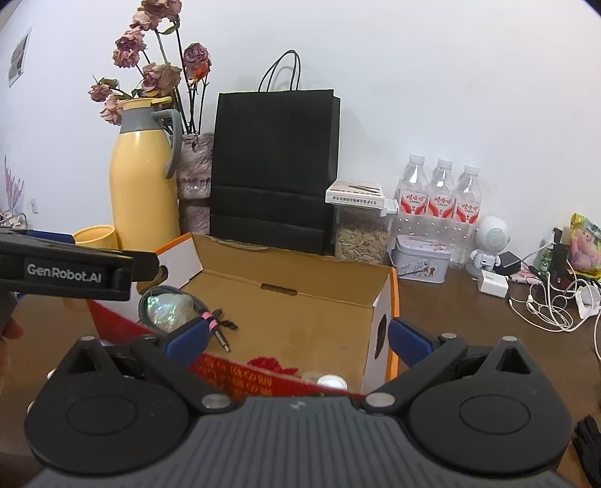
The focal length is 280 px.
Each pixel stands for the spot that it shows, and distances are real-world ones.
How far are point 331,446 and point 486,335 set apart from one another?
0.412m

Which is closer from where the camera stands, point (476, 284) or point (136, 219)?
point (136, 219)

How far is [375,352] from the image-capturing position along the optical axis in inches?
10.85

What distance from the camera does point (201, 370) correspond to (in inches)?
8.52

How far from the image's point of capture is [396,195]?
57.0cm

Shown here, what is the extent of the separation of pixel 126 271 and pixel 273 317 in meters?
0.280

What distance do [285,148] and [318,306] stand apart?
0.978 ft

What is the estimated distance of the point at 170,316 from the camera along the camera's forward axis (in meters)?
0.281

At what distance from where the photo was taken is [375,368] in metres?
0.246

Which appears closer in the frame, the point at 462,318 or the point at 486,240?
the point at 462,318

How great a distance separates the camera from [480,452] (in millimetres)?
33

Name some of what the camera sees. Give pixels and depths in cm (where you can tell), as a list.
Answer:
- box [301,323]: 36.2 cm
- cable [199,305]

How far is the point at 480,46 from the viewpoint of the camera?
39.9 centimetres

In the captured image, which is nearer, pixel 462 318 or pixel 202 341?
pixel 202 341

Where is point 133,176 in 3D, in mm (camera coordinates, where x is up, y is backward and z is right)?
(133, -424, -296)

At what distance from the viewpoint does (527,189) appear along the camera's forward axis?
483 millimetres

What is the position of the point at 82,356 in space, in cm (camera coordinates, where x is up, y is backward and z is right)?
(-3.4, -6.5, -6.9)

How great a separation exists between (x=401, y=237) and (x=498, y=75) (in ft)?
1.491
